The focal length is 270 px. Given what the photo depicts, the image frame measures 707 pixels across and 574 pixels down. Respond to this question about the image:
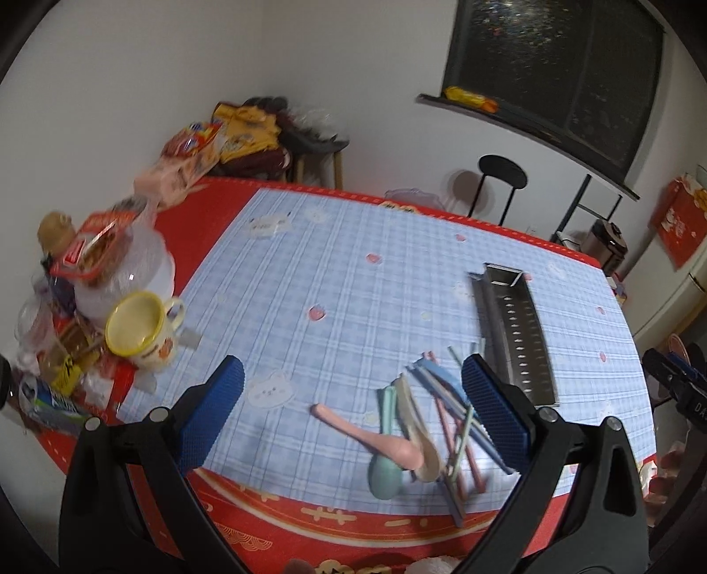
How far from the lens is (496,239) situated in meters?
0.605

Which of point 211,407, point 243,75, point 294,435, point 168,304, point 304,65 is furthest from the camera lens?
point 304,65

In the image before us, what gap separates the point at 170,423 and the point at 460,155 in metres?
1.426

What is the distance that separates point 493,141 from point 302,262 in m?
1.178

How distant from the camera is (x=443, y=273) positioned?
19.82 inches

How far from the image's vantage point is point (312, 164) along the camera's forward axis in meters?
1.289

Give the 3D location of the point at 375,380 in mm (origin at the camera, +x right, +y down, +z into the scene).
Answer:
(30, 131, 352)

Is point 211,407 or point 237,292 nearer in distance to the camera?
point 211,407

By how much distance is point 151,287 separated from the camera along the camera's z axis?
0.325 metres

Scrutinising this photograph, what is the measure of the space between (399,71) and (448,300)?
107.5 centimetres

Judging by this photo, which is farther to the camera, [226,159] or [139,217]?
[226,159]

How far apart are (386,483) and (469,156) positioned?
4.481 feet

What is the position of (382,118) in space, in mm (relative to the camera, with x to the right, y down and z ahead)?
(137, -774, 1102)

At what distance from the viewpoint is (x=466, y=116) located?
1020mm

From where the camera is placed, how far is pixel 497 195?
1.276 m

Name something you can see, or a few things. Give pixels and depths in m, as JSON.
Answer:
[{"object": "tray", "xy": [517, 336], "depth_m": 0.419}, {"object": "plastic jar", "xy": [119, 270], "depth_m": 0.290}, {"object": "cream spoon", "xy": [420, 437], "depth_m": 0.292}, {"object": "yellow mug", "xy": [139, 329], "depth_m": 0.297}, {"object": "pink spoon", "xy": [376, 437], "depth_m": 0.288}, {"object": "green spoon", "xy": [385, 473], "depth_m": 0.268}]

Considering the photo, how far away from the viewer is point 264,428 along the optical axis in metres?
0.291

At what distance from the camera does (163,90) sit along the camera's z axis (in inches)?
19.12
